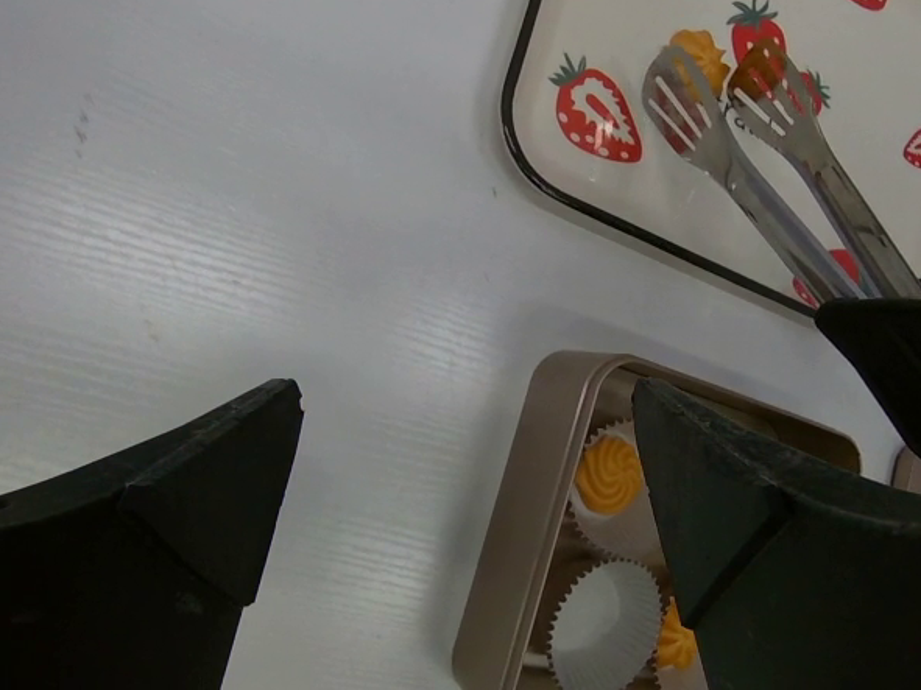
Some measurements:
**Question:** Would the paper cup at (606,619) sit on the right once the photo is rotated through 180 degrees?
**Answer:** no

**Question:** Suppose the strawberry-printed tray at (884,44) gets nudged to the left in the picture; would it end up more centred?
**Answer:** yes

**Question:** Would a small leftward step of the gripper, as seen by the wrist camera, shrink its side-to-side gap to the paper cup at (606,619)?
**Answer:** no

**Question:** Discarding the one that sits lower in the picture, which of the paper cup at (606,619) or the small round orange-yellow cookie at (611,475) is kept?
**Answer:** the small round orange-yellow cookie

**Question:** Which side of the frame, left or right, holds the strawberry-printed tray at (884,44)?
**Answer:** right

